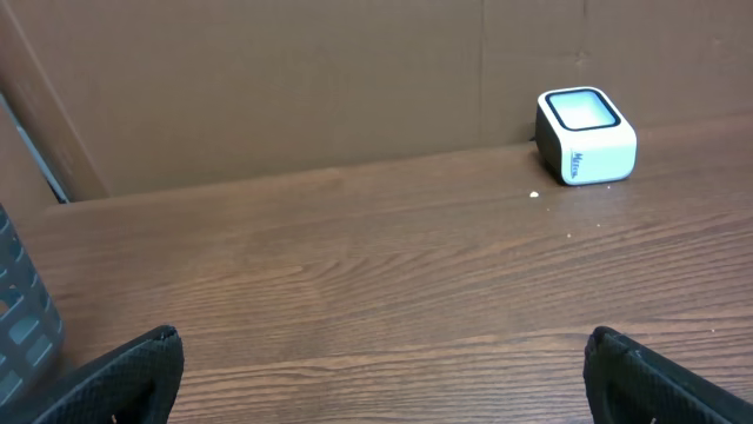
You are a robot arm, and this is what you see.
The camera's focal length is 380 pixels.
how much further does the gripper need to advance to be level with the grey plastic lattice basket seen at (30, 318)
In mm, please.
141 millimeters more.
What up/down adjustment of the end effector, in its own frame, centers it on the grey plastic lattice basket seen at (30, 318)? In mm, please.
The gripper should go 116 millimeters down.
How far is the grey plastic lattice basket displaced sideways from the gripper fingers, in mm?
Around 251 millimeters left.
